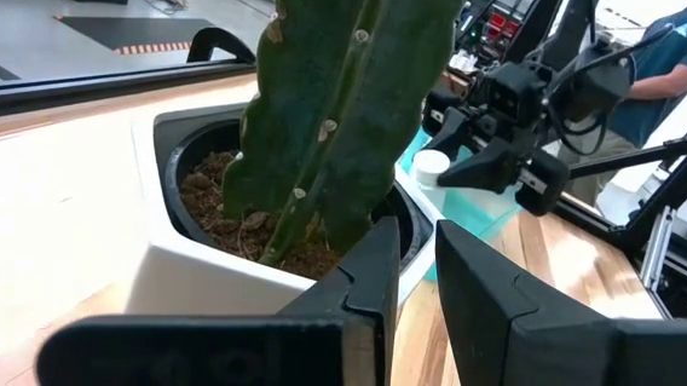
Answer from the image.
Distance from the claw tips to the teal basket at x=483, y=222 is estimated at thirty-four centimetres.
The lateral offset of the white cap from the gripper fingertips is four centimetres right.
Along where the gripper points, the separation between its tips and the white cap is twenty-seven centimetres.
